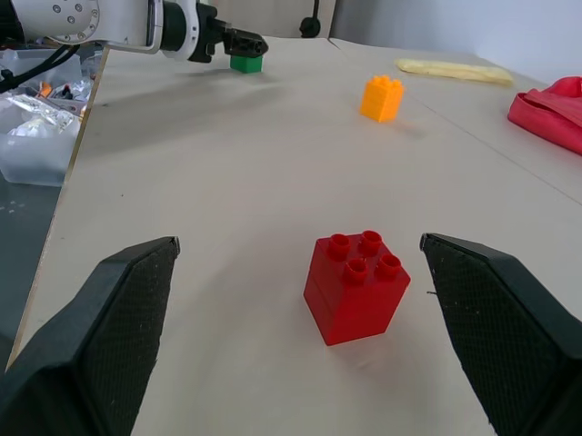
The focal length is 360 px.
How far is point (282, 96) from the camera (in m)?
0.419
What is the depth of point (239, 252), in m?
0.200
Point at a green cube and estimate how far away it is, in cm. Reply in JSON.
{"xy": [247, 65], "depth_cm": 46.8}
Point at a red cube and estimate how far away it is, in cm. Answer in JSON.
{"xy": [358, 282], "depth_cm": 14.3}
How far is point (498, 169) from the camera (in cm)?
33.8
